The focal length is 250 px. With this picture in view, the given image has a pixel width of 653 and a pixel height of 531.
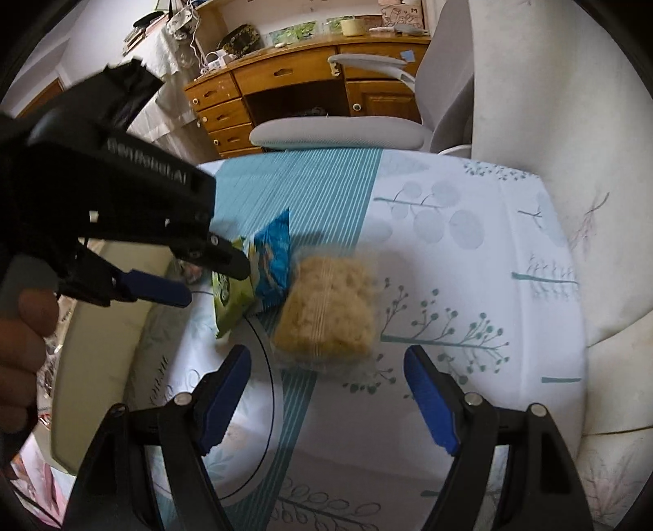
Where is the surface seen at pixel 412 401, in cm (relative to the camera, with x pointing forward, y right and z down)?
(14.0, 5.4, 7.6)

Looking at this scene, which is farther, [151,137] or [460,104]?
[151,137]

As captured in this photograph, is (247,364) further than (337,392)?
No

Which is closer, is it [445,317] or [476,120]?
[445,317]

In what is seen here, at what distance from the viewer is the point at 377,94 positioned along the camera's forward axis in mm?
766

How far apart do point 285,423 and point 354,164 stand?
0.843ft

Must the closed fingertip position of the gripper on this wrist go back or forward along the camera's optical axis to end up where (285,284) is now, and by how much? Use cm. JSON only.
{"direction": "forward", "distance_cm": 4.0}

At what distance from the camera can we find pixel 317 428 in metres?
0.14

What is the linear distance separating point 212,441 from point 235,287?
0.386ft

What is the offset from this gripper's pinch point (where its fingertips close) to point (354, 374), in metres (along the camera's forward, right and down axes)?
(0.026, 0.016, 0.024)

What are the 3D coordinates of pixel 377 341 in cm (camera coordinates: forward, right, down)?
(16.3, 3.4, 4.0)

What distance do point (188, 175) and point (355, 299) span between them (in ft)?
0.38

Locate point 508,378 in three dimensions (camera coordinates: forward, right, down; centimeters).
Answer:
(12.9, 12.4, 6.6)

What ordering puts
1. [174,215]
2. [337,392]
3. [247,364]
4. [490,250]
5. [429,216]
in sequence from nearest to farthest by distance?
[174,215] → [247,364] → [337,392] → [490,250] → [429,216]

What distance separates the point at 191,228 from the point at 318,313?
8.6 cm

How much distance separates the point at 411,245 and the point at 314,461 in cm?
17.6

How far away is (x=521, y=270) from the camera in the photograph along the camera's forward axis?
0.531 ft

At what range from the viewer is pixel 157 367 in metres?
0.18

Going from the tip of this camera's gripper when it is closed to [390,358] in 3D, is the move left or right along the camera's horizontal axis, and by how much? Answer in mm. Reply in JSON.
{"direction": "right", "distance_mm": 40}

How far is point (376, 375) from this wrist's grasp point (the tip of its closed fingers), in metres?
0.05

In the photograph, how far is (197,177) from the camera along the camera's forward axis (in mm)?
79

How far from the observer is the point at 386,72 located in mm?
550

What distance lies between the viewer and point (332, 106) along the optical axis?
4.042 feet

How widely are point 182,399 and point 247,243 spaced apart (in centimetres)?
17.4

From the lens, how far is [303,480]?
12.5cm

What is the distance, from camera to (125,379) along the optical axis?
176 mm

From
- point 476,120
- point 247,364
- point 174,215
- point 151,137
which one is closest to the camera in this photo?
point 174,215
